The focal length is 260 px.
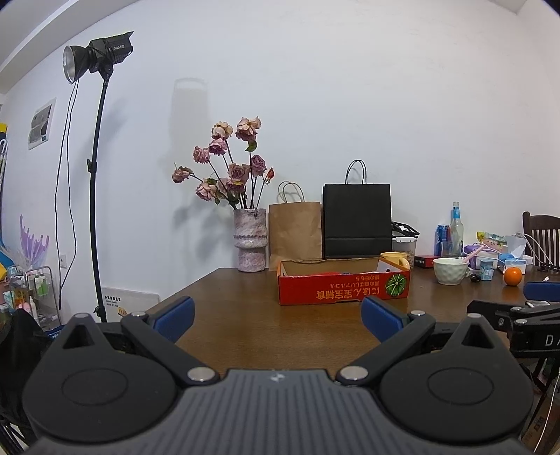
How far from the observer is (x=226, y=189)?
3.125 ft

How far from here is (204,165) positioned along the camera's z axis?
108.0 cm

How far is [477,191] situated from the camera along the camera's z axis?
934mm

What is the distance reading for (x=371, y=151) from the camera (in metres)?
0.992

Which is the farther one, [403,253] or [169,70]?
[169,70]

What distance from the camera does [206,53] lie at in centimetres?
104.8

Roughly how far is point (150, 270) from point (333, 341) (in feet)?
3.397

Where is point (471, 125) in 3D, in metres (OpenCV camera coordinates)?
(0.916, -0.509, 0.911)

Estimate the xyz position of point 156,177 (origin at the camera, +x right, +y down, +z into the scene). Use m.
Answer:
(-0.573, -0.261, 1.117)

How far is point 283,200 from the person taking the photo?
3.448ft

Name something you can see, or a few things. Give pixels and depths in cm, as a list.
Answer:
- brown wooden table (298,325): 47.0 cm
- shallow red cardboard box (343,288): 58.1 cm
- light stand (92,196): 80.5 cm

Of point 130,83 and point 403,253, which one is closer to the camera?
point 403,253

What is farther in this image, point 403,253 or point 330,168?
point 330,168

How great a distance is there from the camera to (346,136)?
3.285 feet

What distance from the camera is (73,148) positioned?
3.864 ft

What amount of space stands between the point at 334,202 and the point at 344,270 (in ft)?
0.859

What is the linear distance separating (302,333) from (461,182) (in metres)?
1.010

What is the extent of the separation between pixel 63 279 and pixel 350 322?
1702 mm
